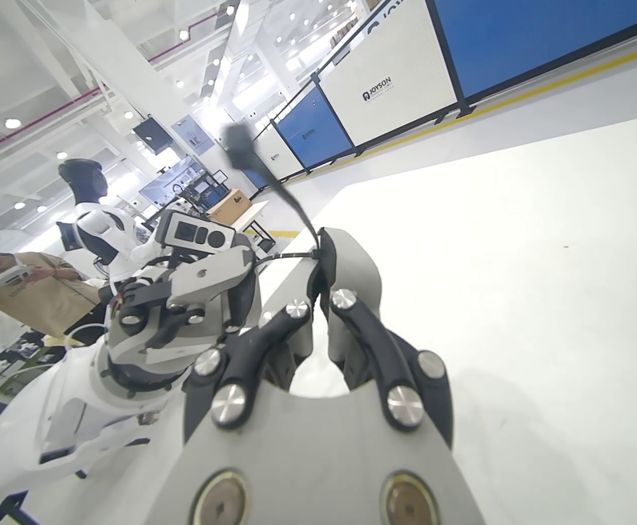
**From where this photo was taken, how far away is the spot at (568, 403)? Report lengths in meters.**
0.16 metres

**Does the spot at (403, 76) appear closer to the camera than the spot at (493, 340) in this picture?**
nope

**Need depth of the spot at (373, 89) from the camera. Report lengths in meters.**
2.22 metres

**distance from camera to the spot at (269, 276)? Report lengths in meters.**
0.59 metres

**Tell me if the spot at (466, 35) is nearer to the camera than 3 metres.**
yep

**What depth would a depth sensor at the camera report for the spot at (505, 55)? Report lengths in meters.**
1.53 metres

